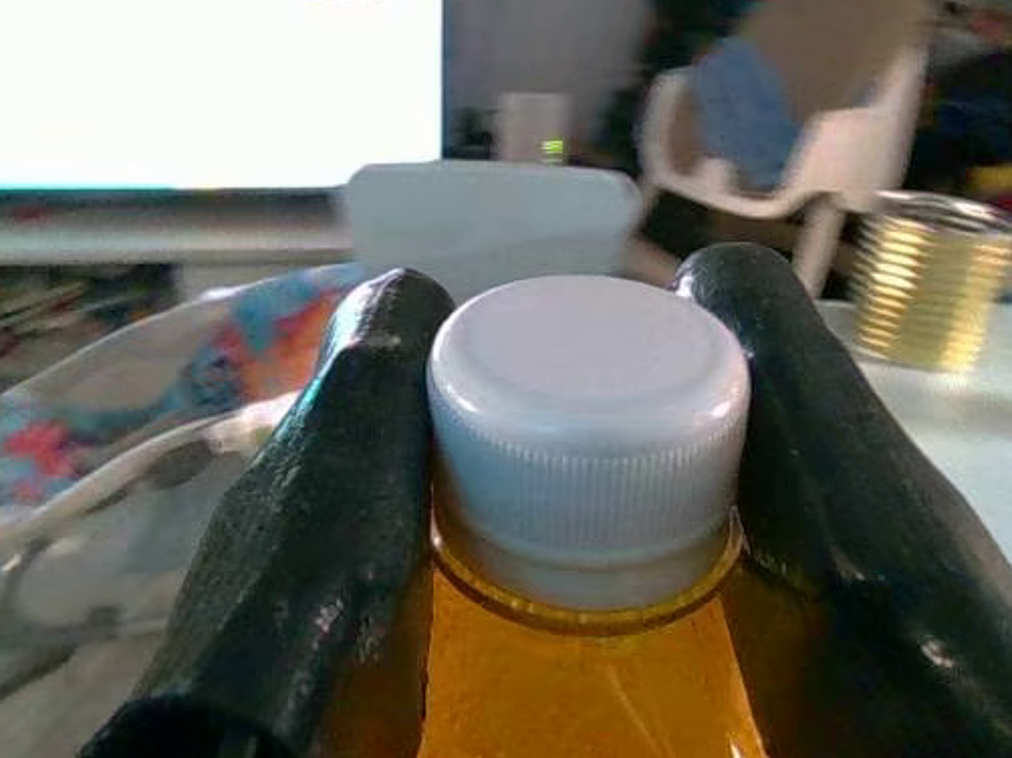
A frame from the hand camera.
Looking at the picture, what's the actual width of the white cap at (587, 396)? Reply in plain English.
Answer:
The true width of the white cap at (587, 396) is 0.025 m.
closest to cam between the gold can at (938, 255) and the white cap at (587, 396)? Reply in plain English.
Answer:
Looking at the gold can at (938, 255) and the white cap at (587, 396), what sits nearer the lens is the white cap.
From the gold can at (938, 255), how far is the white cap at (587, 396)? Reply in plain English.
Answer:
In the real scene, the gold can at (938, 255) and the white cap at (587, 396) are separated by 0.927 m, point to point.
